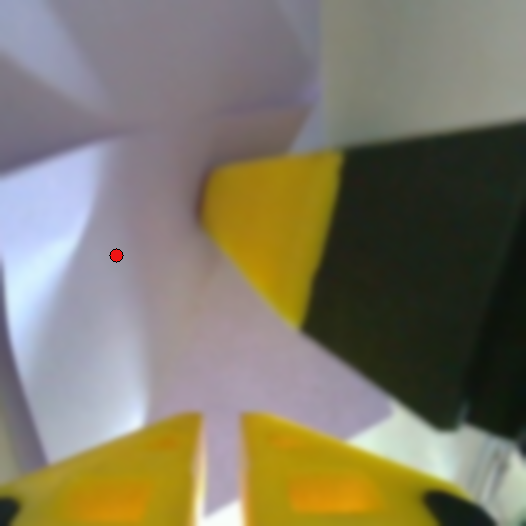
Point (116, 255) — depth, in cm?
Around 11.9 cm.
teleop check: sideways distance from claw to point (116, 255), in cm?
2.3 cm left.
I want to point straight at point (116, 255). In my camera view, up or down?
Up.
